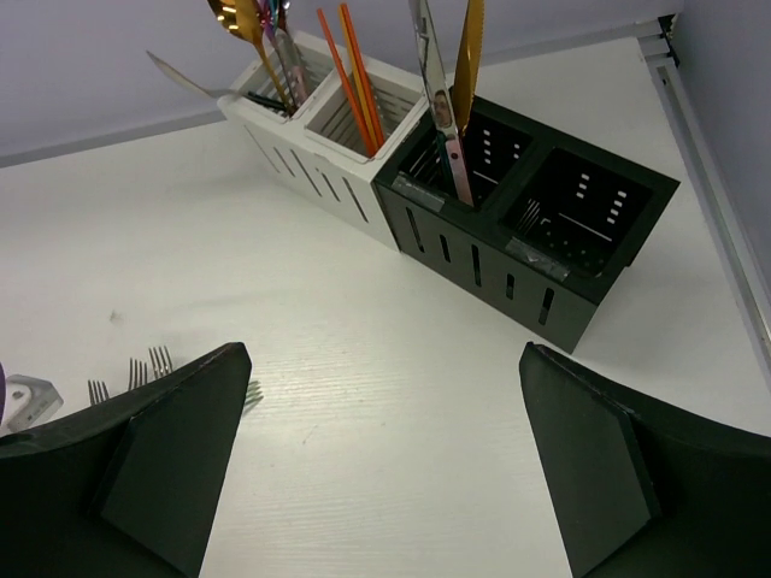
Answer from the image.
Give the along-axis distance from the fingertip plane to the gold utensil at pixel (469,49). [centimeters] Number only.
27.8
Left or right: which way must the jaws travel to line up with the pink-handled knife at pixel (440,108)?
right
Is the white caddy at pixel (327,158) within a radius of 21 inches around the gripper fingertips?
yes
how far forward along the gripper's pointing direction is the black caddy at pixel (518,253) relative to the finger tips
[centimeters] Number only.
14.5
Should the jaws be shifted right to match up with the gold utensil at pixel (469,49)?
yes
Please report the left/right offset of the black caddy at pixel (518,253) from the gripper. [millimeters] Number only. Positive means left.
-91
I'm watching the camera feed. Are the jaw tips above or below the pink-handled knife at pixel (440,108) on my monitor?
below
